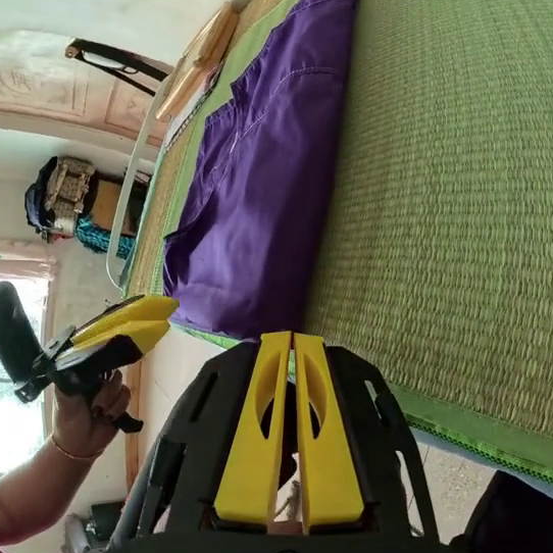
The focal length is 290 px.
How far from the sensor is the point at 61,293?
239.2 cm

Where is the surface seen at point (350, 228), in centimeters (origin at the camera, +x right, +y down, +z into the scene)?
(5.4, -3.7, 21.1)

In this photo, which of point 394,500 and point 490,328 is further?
point 490,328

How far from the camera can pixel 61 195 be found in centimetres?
173.8

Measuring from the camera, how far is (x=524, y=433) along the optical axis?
0.276ft

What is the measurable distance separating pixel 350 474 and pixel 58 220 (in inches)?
94.52

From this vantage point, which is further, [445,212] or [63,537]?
[63,537]

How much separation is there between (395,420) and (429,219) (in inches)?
5.11

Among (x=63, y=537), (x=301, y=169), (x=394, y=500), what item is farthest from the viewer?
(x=63, y=537)

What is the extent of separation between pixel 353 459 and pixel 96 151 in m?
2.361

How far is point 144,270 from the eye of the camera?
29.09 inches

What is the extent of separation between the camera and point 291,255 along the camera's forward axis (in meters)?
0.221

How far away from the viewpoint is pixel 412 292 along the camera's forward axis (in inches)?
6.10

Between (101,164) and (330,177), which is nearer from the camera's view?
(330,177)

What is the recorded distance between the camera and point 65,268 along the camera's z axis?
241.3cm

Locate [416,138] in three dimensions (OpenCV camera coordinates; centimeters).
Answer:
(9.6, -10.3, 18.3)

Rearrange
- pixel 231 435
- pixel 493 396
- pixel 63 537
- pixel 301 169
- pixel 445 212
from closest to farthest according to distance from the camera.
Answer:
pixel 231 435 → pixel 493 396 → pixel 445 212 → pixel 301 169 → pixel 63 537

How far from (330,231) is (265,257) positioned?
0.055 metres

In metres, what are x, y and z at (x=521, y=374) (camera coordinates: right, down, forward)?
(0.112, 0.038, 0.096)

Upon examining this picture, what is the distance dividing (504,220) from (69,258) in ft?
10.299

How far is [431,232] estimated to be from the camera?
0.514 feet

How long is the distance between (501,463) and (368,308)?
0.389ft

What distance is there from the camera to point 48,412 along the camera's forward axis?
7.568 feet
